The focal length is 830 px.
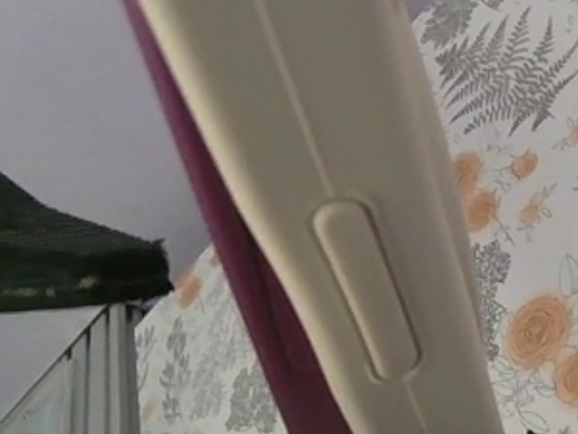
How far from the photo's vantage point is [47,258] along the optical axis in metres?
0.09

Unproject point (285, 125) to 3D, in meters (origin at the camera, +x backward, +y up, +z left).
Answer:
(-0.047, 0.005, 0.000)

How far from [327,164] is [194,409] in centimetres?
61.6

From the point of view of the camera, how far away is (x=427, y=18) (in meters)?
0.67

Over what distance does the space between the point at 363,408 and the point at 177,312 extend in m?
0.70

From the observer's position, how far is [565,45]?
50.8 centimetres

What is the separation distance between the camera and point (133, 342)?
81.2cm

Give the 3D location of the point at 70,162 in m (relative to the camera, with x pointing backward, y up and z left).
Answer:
(-0.779, 0.047, 0.180)

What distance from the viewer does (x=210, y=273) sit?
740mm

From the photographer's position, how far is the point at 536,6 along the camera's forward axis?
21.86 inches

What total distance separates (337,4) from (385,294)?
2.1 cm

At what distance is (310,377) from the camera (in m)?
0.07

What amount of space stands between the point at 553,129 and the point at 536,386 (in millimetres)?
165

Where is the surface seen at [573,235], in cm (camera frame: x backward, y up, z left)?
(-42.2, -1.0, -15.1)

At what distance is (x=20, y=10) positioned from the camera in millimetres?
705

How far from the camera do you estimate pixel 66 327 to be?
2.884 feet
